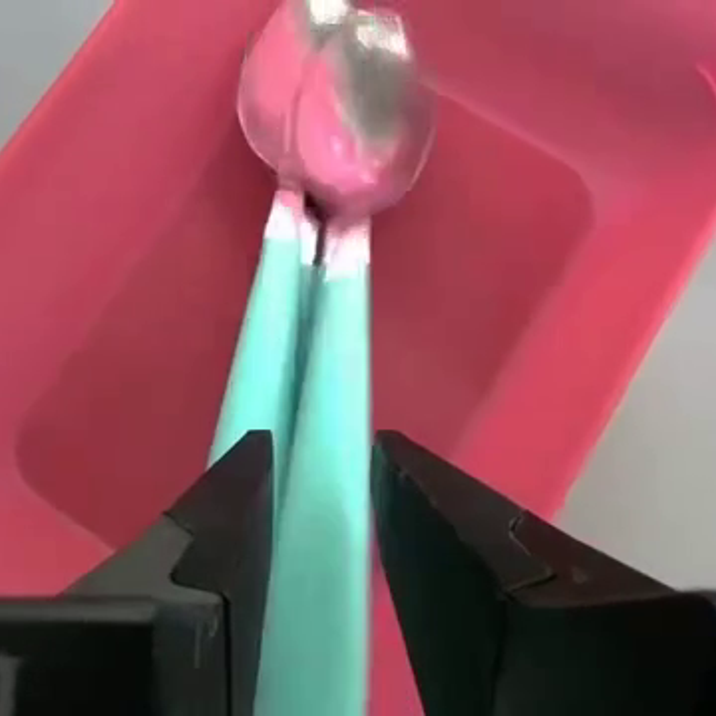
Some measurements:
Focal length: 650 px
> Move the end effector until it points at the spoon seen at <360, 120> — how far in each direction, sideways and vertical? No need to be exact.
0.01 meters to the right, then 0.05 meters up
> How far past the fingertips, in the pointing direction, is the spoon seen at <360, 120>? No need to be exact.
about 0.07 meters
